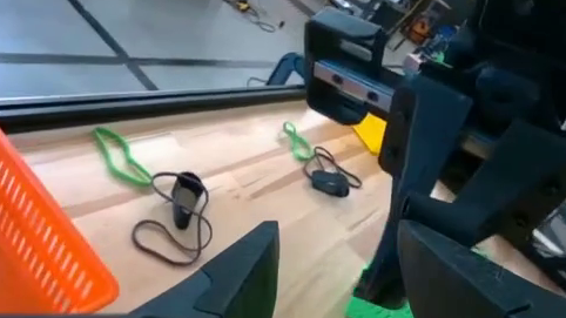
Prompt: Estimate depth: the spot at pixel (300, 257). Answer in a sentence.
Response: In this image, the depth of the spot at pixel (300, 257) is roughly 376 millimeters.

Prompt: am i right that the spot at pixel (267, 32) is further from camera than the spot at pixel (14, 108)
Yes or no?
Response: Yes.

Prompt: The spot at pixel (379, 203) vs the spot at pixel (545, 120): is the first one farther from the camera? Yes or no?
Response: Yes.

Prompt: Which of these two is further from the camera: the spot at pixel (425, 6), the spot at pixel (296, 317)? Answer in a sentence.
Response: Between the spot at pixel (425, 6) and the spot at pixel (296, 317), the object deeper in the scene is the spot at pixel (425, 6).

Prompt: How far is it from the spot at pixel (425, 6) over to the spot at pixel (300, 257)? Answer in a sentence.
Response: Going straight from the spot at pixel (425, 6) to the spot at pixel (300, 257) covers 5723 millimeters.

